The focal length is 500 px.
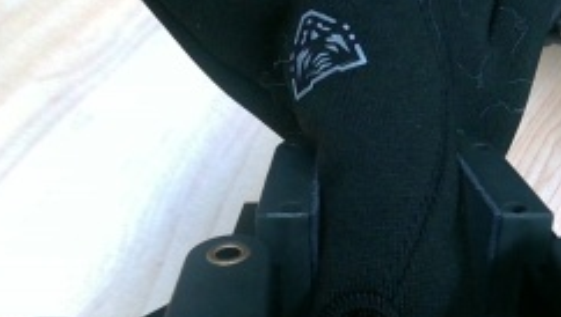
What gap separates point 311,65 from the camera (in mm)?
101

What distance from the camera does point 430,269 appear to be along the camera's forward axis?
0.275 feet

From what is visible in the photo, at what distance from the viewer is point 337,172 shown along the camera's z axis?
0.306ft

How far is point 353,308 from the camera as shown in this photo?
0.266 feet

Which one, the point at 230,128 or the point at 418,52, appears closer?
the point at 418,52

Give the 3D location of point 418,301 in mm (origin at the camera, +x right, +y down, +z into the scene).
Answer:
(23, 24, 82)

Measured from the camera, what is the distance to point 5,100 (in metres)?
0.256

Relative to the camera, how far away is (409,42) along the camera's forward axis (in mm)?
98

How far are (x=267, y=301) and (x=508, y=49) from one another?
0.085m

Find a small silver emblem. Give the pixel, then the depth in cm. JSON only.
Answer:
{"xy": [321, 52], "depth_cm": 10.1}

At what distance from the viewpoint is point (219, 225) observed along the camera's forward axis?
0.235 m

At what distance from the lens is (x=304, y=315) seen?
8.4 cm

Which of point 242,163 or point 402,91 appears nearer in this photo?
point 402,91

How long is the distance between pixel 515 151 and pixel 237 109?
0.500 ft

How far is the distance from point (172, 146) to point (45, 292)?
83mm

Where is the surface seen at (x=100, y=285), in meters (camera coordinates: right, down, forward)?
(-0.075, 0.055, 0.222)

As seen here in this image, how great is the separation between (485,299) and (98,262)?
18.4 cm
